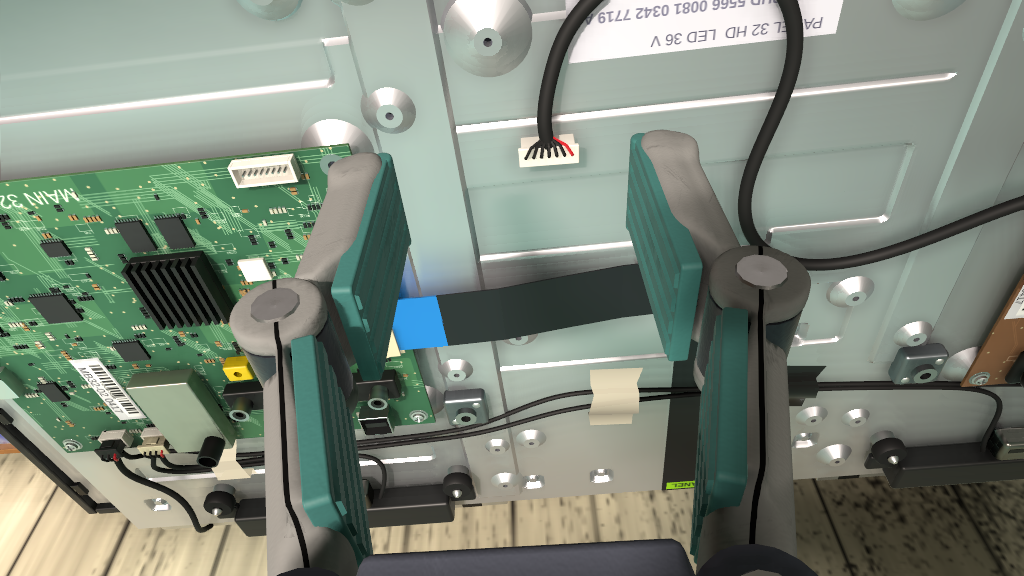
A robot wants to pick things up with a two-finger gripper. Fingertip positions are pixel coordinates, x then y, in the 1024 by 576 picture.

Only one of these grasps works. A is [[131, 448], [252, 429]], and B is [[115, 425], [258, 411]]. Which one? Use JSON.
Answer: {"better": "A", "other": "blocked"}

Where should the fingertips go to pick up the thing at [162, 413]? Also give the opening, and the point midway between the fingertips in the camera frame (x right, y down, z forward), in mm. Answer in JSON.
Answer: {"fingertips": [[105, 394], [260, 440]], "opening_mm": 69, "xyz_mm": [-151, 60, 298]}

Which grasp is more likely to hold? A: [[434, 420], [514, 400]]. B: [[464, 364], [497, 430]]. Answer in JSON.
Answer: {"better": "B", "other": "blocked"}

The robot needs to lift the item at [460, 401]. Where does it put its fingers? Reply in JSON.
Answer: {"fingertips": [[462, 374], [476, 426]]}

